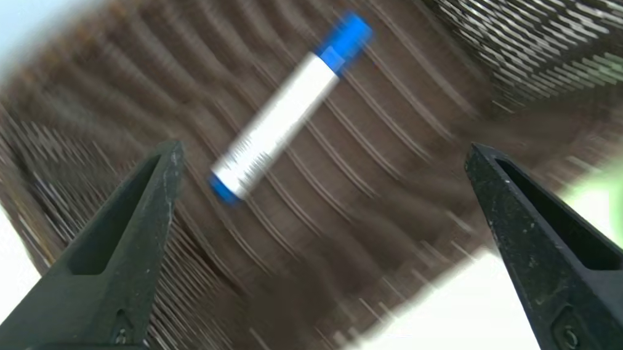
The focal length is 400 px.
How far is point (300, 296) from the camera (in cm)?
20.4
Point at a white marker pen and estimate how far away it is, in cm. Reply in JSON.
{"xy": [259, 144], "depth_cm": 26.5}
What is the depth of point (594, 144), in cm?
17.0
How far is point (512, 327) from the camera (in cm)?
26.0
